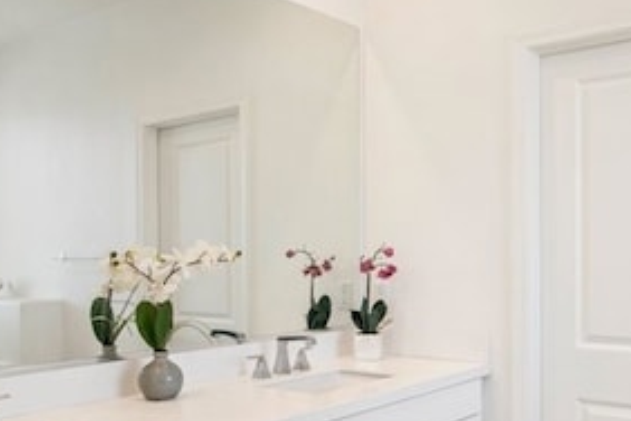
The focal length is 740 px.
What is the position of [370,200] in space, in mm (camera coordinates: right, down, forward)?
(218, -36, 2928)

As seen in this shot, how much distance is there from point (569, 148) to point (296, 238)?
100cm

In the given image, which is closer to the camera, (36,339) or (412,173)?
(36,339)

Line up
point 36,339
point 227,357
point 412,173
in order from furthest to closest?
1. point 412,173
2. point 227,357
3. point 36,339

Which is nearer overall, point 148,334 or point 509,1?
point 148,334

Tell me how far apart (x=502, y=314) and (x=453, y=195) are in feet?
1.52

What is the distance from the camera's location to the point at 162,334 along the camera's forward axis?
2053mm

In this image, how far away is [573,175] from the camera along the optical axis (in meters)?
2.51

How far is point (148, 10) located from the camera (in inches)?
87.8

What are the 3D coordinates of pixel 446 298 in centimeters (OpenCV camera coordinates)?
(48, 33, 270)

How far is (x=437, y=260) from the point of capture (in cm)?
273

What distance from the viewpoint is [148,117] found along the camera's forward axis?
2.26 m

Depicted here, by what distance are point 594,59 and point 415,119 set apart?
66cm

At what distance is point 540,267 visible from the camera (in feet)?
8.41

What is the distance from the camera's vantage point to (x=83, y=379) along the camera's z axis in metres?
1.97

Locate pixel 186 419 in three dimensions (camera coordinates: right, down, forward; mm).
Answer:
(-313, 511, 1775)

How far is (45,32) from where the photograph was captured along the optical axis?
2015 millimetres

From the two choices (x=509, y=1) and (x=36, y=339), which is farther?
(x=509, y=1)

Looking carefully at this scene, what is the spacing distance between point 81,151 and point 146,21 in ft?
1.47

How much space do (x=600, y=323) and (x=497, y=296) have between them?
349 millimetres

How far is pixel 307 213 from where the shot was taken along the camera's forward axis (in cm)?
273

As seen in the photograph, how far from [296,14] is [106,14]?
78 cm

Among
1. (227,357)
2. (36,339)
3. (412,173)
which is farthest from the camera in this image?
(412,173)
